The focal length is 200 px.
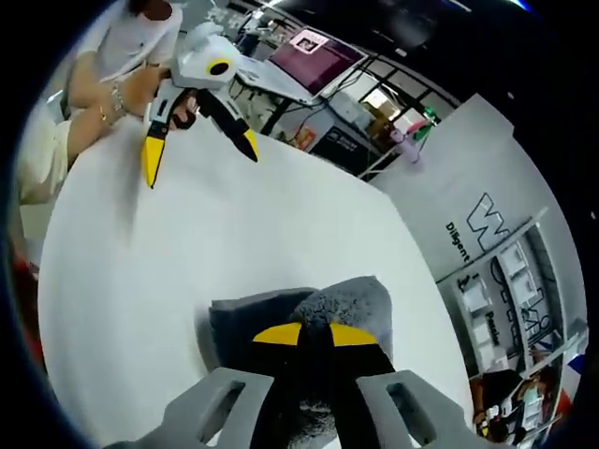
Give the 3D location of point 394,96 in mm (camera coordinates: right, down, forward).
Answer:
(1721, -2799, 3077)

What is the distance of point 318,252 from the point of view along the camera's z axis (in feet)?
1.183

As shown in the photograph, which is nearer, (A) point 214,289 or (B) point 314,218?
(A) point 214,289

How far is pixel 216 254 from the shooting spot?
0.740 ft

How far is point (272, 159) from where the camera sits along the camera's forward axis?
443 mm

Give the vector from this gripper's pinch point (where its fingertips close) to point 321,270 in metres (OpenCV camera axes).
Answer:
(0.008, 0.010, 0.210)

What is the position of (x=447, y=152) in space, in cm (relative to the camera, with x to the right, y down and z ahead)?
(176.8, -104.7, 194.0)

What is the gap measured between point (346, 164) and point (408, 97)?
232.6 cm

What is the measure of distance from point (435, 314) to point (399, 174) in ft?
7.229

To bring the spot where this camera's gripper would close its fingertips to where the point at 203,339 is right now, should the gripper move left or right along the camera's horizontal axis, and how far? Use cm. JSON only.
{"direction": "left", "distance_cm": 12.0}

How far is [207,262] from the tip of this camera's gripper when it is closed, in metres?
0.160

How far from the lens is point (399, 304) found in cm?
45.5

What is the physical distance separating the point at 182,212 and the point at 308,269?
209mm

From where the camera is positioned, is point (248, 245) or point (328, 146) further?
point (328, 146)

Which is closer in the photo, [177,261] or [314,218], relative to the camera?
[177,261]

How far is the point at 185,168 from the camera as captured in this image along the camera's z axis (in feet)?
0.847

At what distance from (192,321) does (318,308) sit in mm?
140

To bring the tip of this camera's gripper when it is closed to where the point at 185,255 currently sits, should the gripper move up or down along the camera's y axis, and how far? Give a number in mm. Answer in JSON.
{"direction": "up", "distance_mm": 29}

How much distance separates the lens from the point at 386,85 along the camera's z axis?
10.365 feet

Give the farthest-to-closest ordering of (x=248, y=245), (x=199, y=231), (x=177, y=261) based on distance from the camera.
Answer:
(x=248, y=245)
(x=199, y=231)
(x=177, y=261)

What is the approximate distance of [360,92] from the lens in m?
3.613

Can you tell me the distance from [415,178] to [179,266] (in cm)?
267.7

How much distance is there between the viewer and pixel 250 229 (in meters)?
0.286

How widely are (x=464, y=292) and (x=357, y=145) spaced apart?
6.904 feet

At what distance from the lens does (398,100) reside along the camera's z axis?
3.033m

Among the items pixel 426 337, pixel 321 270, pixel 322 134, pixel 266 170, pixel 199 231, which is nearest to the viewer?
pixel 199 231

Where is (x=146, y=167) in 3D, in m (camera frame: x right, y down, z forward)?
(-0.157, -0.063, 0.133)
